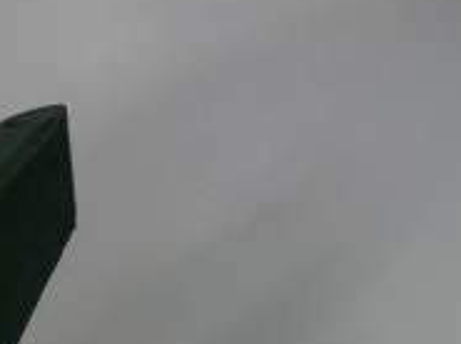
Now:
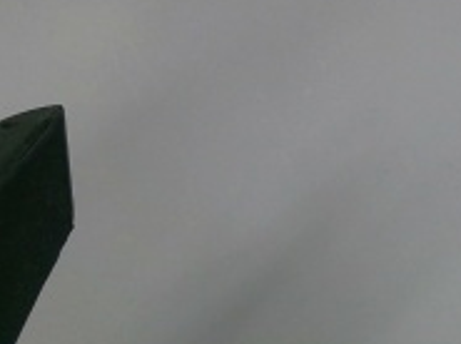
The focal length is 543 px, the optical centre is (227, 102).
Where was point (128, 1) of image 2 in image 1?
[138, 41]
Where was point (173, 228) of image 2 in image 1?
[175, 263]
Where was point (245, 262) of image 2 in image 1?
[243, 300]
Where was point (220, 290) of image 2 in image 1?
[219, 325]
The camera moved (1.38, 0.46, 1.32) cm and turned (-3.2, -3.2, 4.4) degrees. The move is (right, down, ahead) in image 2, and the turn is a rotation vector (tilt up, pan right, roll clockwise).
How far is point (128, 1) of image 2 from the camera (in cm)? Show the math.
Same point in image 1: (138, 41)
Lens distortion: small
With the camera's turn undone = (138, 41) rotated by (3.2, 3.2, -4.4) degrees = (163, 17)
Shift in x = 163 - 128 = 35 px
Pixels from centre = 163 - 227 = -64 px
Depth = (focal length · move right - pixels from centre · move ahead) / shift = (543 · 1.38 - (-64) · 1.32) / 35 = (749.34 - (-84.48)) / 35 = 833.82 / 35 = 23.8 cm
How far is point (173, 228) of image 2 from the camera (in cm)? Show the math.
Same point in image 1: (175, 263)
Lens distortion: small
With the camera's turn undone = (175, 263) rotated by (3.2, 3.2, -4.4) degrees = (217, 232)
Shift in x = 217 - 173 = 44 px
Pixels from centre = 217 - 227 = -10 px
Depth = (focal length · move right - pixels from centre · move ahead) / shift = (543 · 1.38 - (-10) · 1.32) / 44 = (749.34 - (-13.2)) / 44 = 762.54 / 44 = 17.3 cm
